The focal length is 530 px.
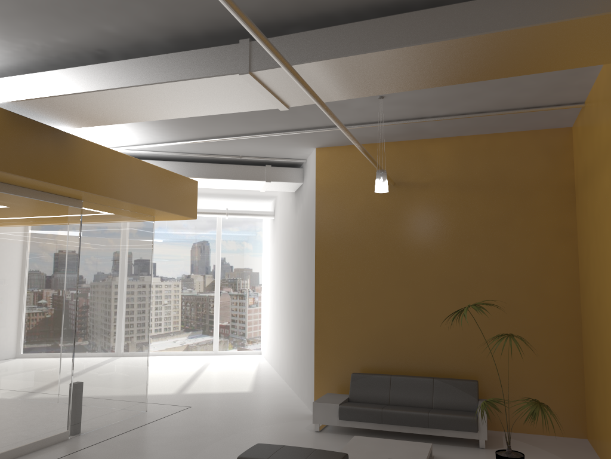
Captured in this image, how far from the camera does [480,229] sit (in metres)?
8.20

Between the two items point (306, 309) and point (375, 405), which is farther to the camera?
point (306, 309)

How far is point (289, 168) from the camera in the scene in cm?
1031

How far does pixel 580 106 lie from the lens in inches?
272

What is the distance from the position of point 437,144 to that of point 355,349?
11.7 ft

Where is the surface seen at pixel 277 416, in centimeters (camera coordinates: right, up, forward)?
(-46, -302, 856)

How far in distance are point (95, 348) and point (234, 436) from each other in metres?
2.40

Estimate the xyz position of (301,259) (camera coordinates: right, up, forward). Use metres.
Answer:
(-0.09, -0.58, 10.33)

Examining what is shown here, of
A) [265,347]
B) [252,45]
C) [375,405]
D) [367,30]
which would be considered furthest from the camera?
[265,347]

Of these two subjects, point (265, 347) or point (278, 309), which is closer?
point (278, 309)

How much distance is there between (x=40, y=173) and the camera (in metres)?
6.24

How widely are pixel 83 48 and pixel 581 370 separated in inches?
300

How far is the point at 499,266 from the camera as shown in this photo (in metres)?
8.04

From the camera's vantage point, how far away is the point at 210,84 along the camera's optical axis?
16.8ft

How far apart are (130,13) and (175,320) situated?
12652 millimetres

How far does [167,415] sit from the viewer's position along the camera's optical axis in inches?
337

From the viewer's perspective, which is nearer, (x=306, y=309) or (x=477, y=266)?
(x=477, y=266)

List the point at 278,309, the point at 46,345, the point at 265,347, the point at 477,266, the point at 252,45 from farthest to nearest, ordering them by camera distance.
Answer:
the point at 265,347, the point at 278,309, the point at 477,266, the point at 46,345, the point at 252,45

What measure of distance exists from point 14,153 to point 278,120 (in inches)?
137

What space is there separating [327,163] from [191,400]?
498 centimetres

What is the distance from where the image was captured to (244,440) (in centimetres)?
720

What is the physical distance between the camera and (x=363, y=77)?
4.97m

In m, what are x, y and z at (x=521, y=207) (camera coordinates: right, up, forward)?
(3.28, 0.34, 8.04)
